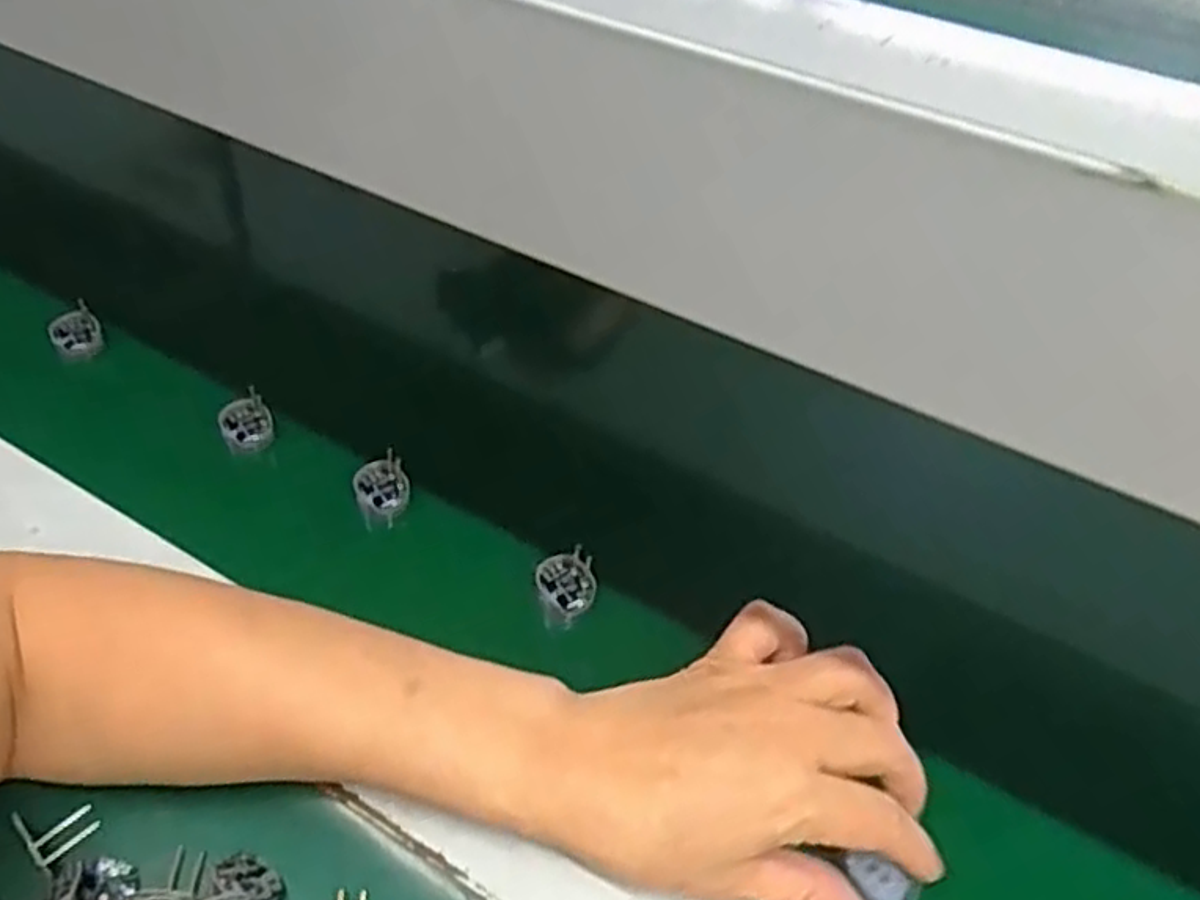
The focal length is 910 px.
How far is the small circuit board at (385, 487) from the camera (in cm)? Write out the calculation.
Endpoints: (368, 461), (397, 518)
Real span: about 3.3 cm
Span in the image = sqrt((397 - 368)^2 + (518 - 461)^2) = 64 px
Distance = focal length * real span / span in the image = 910 * 3.3 / 64 = 46.9 cm
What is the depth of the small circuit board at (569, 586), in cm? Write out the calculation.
Endpoints: (546, 557), (572, 624)
Real span: about 3.4 cm
Span in the image = sqrt((572 - 546)^2 + (624 - 557)^2) = 72 px
Distance = focal length * real span / span in the image = 910 * 3.4 / 72 = 43.0 cm
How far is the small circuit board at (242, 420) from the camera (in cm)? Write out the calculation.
Endpoints: (230, 401), (264, 449)
Real span: about 3.2 cm
Span in the image = sqrt((264 - 230)^2 + (449 - 401)^2) = 59 px
Distance = focal length * real span / span in the image = 910 * 3.2 / 59 = 49.4 cm
